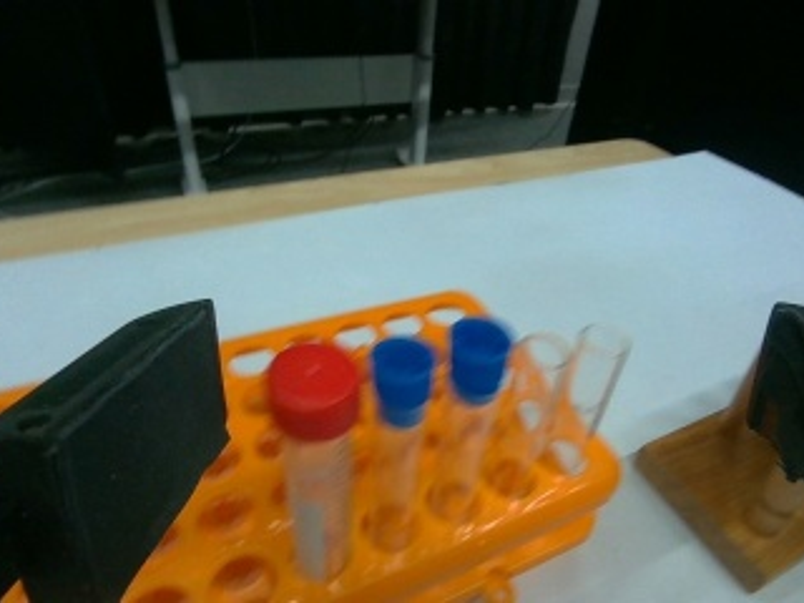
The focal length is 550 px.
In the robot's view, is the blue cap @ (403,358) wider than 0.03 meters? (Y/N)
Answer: N.
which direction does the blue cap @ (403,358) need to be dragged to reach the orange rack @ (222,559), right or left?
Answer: Left.
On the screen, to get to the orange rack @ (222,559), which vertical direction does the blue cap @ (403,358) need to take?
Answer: Down.
